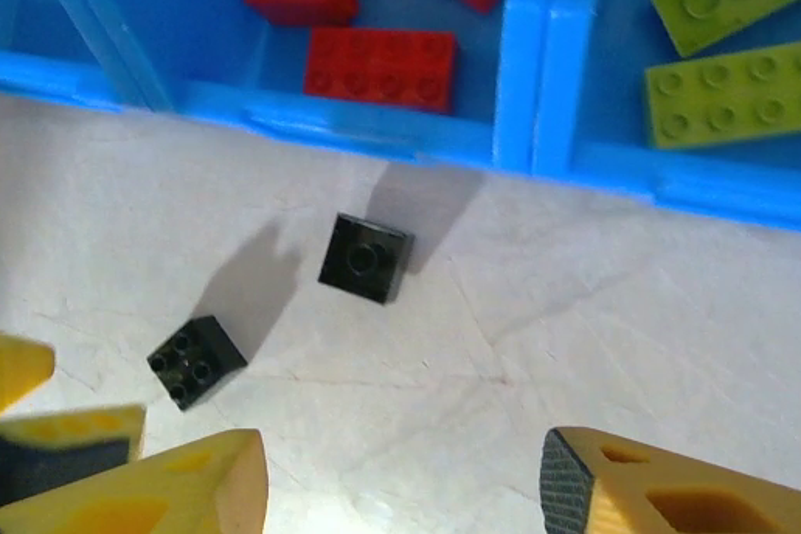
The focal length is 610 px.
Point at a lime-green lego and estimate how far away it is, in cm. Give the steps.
Pixel: (776, 90)
Endpoints: (735, 53), (750, 139)
Span in the image = √((750 − 735)² + (139 − 53)²) = 87 px
Real span ≈ 3.3 cm
Distance = focal length × real span / span in the image = 610 × 3.3 / 87 = 23.1 cm
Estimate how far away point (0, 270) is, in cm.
33.3
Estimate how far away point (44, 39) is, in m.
0.33
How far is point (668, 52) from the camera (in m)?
0.25
